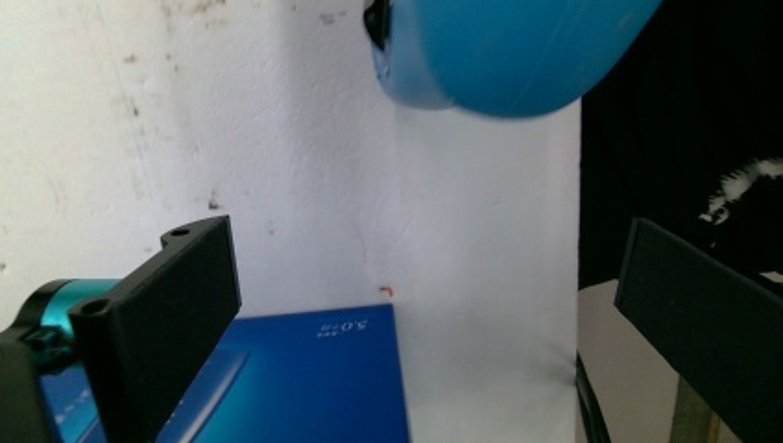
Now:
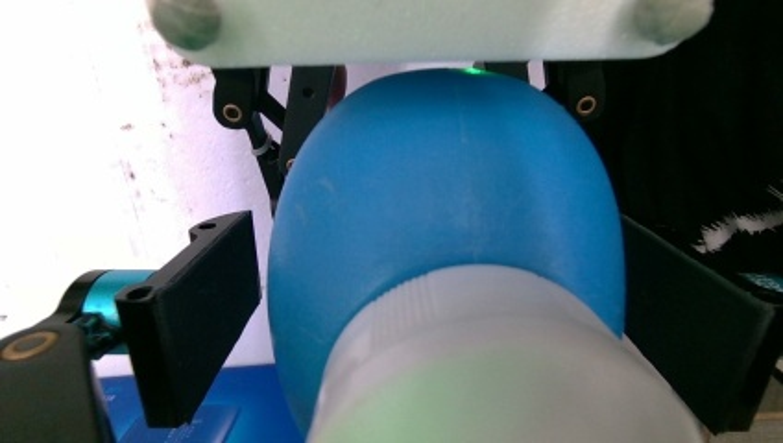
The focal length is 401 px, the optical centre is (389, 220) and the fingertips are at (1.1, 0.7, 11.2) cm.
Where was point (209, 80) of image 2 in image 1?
[216, 8]
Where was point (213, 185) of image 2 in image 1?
[220, 121]
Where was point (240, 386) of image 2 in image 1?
[254, 334]
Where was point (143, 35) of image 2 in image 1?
out of view
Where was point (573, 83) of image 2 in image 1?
out of view
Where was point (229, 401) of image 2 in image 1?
[243, 346]
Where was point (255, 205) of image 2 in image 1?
[264, 142]
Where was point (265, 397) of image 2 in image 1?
[280, 342]
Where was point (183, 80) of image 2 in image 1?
[189, 8]
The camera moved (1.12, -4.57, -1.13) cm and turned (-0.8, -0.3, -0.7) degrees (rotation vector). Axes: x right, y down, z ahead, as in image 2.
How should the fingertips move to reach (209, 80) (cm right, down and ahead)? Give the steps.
Match in image 1: (216, 8)
Lens distortion: small
Corrected for the turn = (216, 8) rotated by (0.8, 0.3, 0.7) degrees = (220, -1)
Disparity in y = -1 - 80 = -81 px
Pixels from centre = -1 - 220 = -221 px
Depth = (focal length * move down - pixels from centre * move ahead) / disparity = (401 * (-4.57) - (-221) * (-1.13)) / (-81) = (-1832.57 - 249.73) / (-81) = -2082.3 / (-81) = 25.7 cm
Right of the camera = (x - centre x) * depth / focal length = (209 - 389) * 25.7 / 401 = -11.5 cm
Down from the camera = (y - centre y) * depth / focal length = (80 - 220) * 25.7 / 401 = -9.0 cm
From the fingertips = (right, down, depth) - fingertips = (-11.5, -9.0, 25.7) - (1.1, 0.7, 11.2) = (-12.6, -9.7, 14.5) cm
Is that point where the fingertips would close? no
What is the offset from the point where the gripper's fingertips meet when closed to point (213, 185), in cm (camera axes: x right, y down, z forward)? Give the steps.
Match in image 1: (220, 121)
Lens distortion: small
Corrected for the turn = (220, 121) rotated by (0.8, 0.3, 0.7) degrees = (223, 113)
Disparity in y = 113 - 185 = -72 px
Pixels from centre = 113 - 220 = -107 px
Depth = (focal length * move down - pixels from centre * move ahead) / disparity = (401 * (-4.57) - (-107) * (-1.13)) / (-72) = (-1832.57 - 120.91) / (-72) = -1953.48 / (-72) = 27.1 cm
Right of the camera = (x - centre x) * depth / focal length = (213 - 389) * 27.1 / 401 = -11.9 cm
Down from the camera = (y - centre y) * depth / focal length = (185 - 220) * 27.1 / 401 = -2.4 cm
From the fingertips = (right, down, depth) - fingertips = (-11.9, -2.4, 27.1) - (1.1, 0.7, 11.2) = (-13.0, -3.1, 15.9) cm
Is that point where the fingertips would close? no
